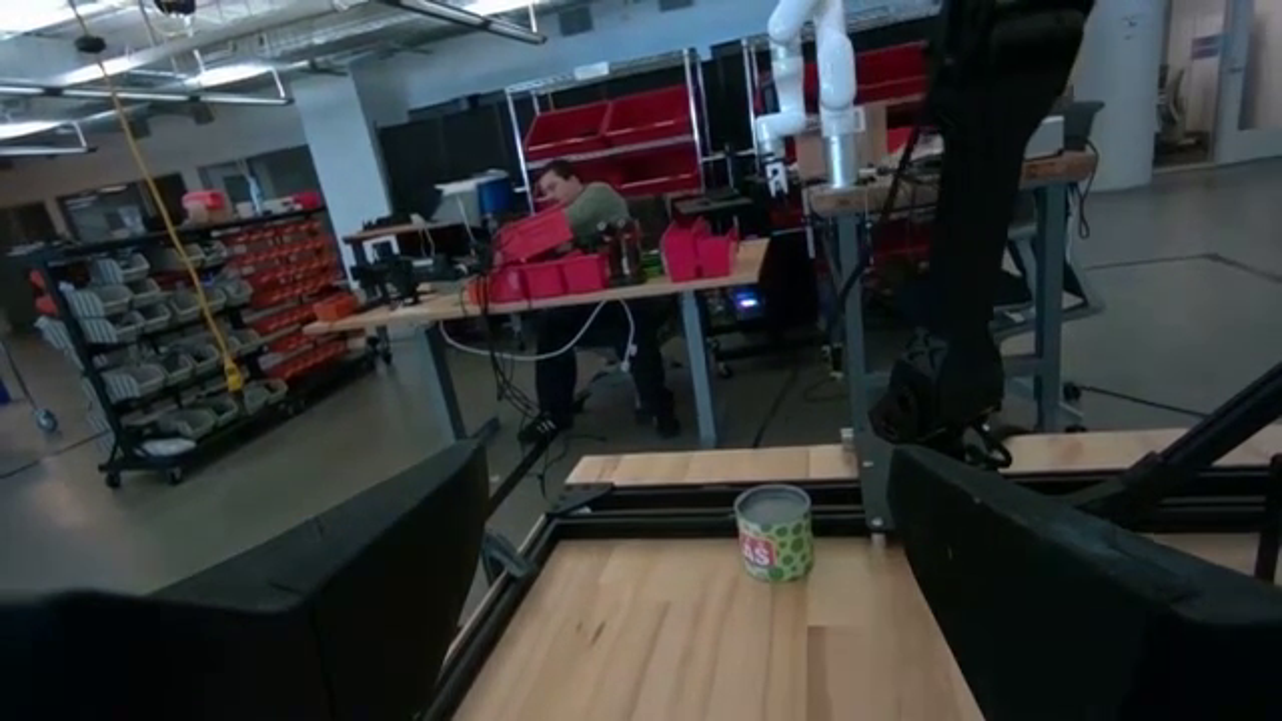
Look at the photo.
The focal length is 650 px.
### What depth would a depth sensor at the camera report for the green can at pixel <774, 533>? (Unit: meters)
about 0.530 metres

### Width of the green can at pixel <774, 533> please. (Unit: meters)
about 0.061 metres

